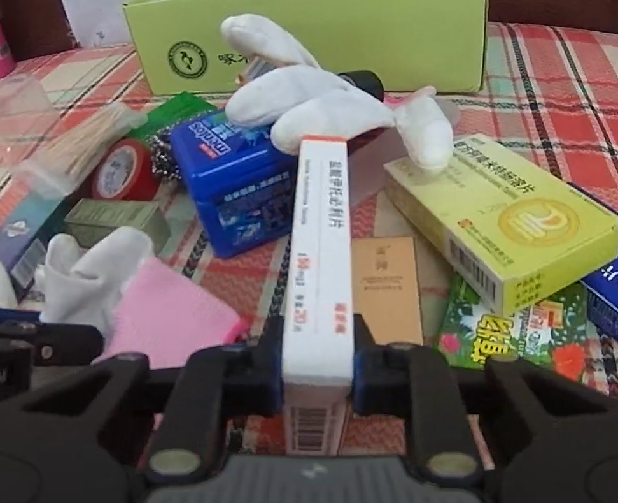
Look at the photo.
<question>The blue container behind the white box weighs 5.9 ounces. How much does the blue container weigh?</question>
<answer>The blue container weighs 5.9 ounces.</answer>
<question>Depth to point x=470, y=350, please. Use centimetres. Roughly is fine. Say it as you would aloud.</question>
<answer>seventeen centimetres</answer>
<question>Distance from camera to point x=46, y=431: does it exceed 10 centimetres?</question>
<answer>no</answer>
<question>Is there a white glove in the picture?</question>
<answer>Yes, there is a white glove among the items.</answer>
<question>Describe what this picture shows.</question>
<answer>A black gripper holds a narrow white box upright above a plaid cloth cluttered with small boxes, packets, a white glove, a pink cloth and a roll of red tape.</answer>
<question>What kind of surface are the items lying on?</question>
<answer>A red plaid cloth</answer>
